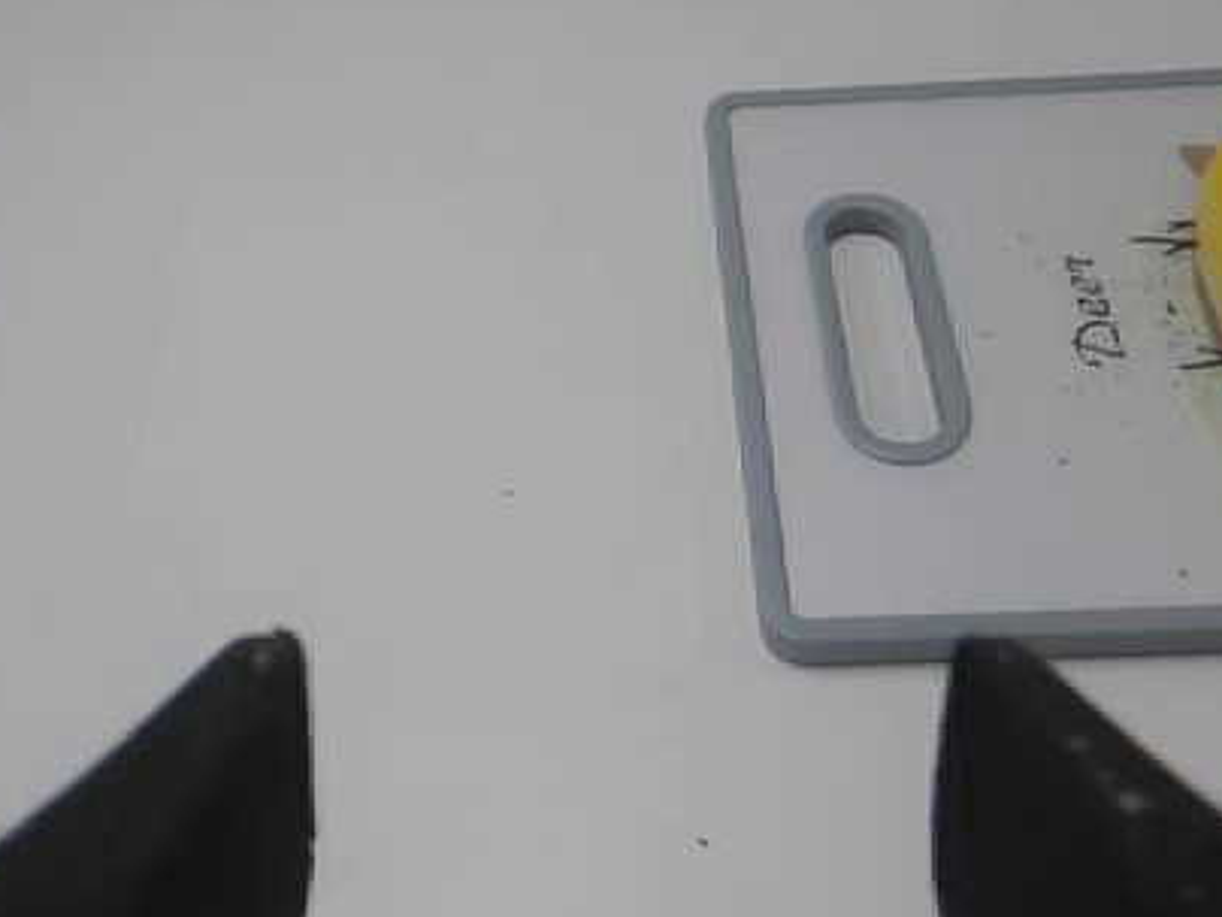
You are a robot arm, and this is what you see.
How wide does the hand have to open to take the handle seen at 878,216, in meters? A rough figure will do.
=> about 0.04 meters
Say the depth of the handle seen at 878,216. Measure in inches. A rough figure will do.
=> about 19 inches
